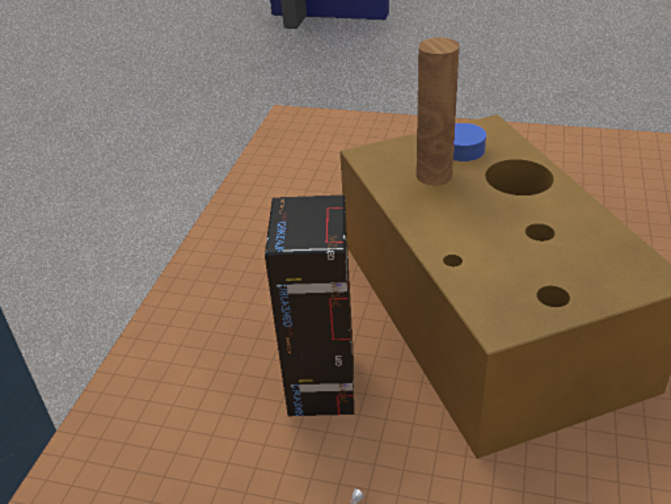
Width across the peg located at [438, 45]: 17 millimeters
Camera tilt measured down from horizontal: 38°
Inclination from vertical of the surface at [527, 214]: 90°
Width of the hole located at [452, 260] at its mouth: 8 millimeters
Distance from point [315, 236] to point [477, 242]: 77 millimeters
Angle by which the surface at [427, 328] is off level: 90°
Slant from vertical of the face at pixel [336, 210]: 88°
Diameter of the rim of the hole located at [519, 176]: 31 millimeters
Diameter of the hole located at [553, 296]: 12 millimeters
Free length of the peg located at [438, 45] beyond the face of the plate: 63 millimeters
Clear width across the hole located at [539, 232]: 12 millimeters
